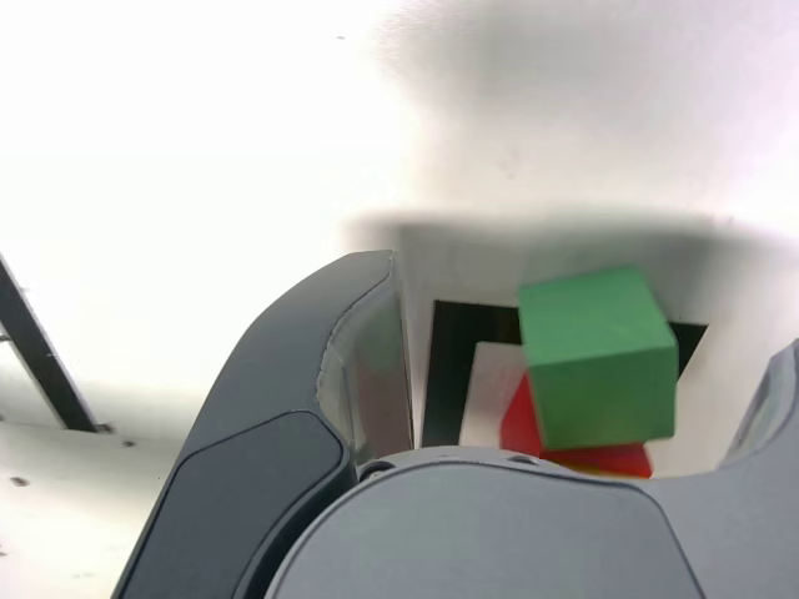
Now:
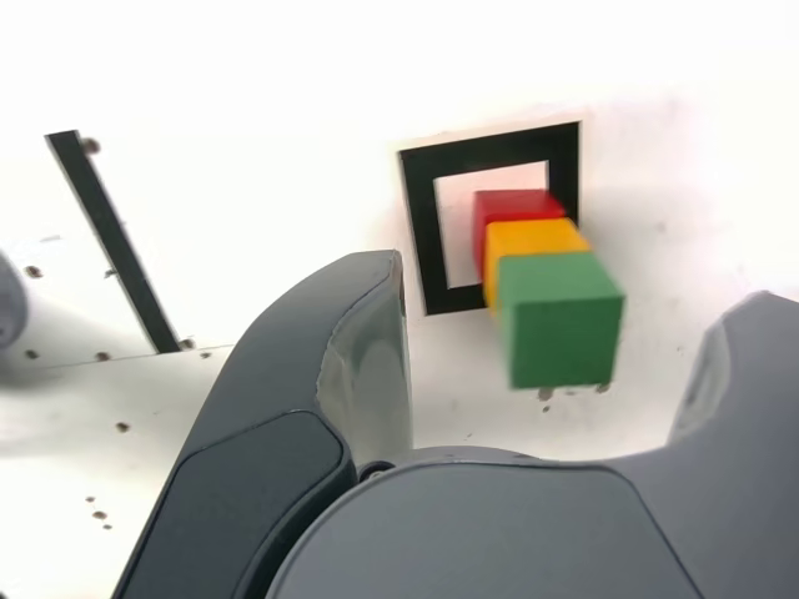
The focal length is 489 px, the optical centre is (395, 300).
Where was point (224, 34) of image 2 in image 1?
[189, 82]
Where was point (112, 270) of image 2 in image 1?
[5, 336]
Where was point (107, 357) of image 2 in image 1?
[2, 418]
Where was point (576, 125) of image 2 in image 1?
[695, 324]
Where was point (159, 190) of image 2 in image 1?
[73, 264]
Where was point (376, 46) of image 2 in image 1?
[435, 159]
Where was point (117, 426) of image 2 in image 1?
[13, 479]
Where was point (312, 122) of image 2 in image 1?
[312, 235]
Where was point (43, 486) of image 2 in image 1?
out of view
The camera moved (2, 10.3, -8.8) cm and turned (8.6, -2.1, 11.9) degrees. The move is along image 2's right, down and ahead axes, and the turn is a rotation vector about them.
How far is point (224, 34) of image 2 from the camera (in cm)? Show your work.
Same point in image 1: (189, 82)
Lens distortion: small
Without the rotation = (189, 82) rotated by (-8.6, 2.1, -11.9) degrees = (188, 209)
Disparity in y = 209 - 34 = 175 px
Pixels from centre = 209 - 300 = -91 px
Depth = (focal length * move down - pixels from centre * move ahead) / disparity = (489 * 10.3 - (-91) * (-8.8)) / 175 = (5036.7 - 800.8) / 175 = 4235.9 / 175 = 24.2 cm
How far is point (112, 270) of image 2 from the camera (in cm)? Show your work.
Same point in image 1: (5, 336)
Lens distortion: small
Without the rotation = (5, 336) rotated by (-8.6, 2.1, -11.9) degrees = (44, 488)
Disparity in y = 488 - 270 = 218 px
Pixels from centre = 488 - 300 = 188 px
Depth = (focal length * move down - pixels from centre * move ahead) / disparity = (489 * 10.3 - 188 * (-8.8)) / 218 = (5036.7 - (-1654.4)) / 218 = 6691.1 / 218 = 30.7 cm
